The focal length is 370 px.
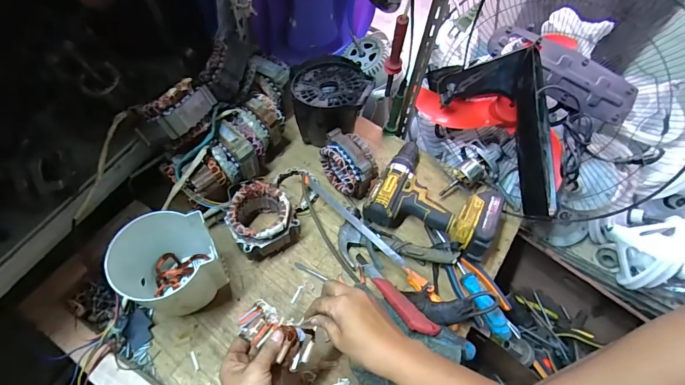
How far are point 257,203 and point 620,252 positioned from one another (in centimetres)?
74.1

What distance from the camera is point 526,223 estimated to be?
2.783 ft

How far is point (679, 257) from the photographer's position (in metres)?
0.717

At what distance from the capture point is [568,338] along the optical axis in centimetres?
77.5

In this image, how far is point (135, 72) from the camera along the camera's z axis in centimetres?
65.0

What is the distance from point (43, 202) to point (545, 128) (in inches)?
32.42

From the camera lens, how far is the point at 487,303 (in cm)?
58.7

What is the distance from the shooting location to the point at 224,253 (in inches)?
25.05

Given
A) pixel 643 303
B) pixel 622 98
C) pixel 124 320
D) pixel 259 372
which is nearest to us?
pixel 259 372

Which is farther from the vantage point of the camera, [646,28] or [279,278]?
[646,28]

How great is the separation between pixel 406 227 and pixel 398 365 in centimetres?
33.2

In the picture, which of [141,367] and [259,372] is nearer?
[259,372]

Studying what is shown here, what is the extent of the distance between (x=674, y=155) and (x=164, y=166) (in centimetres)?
97.5

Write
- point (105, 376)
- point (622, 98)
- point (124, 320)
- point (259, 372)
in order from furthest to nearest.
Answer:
point (622, 98) → point (124, 320) → point (105, 376) → point (259, 372)

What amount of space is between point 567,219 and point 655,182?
17.0 centimetres

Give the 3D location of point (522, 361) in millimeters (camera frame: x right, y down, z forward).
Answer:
(377, 354, 774)

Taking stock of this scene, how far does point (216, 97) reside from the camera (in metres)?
0.628

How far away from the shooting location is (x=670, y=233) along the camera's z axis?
0.711 metres

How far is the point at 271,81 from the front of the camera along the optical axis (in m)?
0.703

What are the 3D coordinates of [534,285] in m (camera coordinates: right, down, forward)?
(0.440, 0.212, 0.846)

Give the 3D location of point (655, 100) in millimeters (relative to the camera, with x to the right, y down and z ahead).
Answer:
(610, -179, 720)

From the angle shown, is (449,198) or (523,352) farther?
(523,352)

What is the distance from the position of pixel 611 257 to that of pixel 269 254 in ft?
2.345
